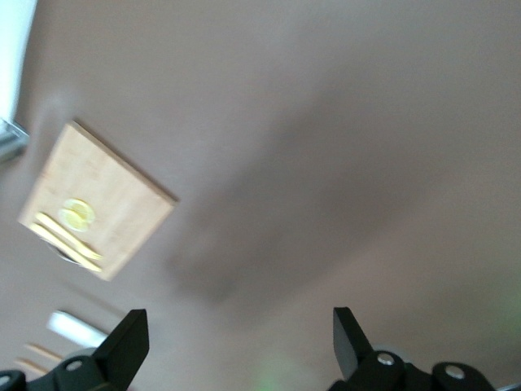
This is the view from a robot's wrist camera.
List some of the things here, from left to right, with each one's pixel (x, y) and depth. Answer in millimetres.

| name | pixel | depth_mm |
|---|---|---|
| gray metal object | [14, 140] | 593 |
| wooden stick | [37, 349] | 1040 |
| white rectangular object | [63, 323] | 878 |
| yellow lemon slice | [80, 208] | 644 |
| wooden cutting board | [127, 207] | 619 |

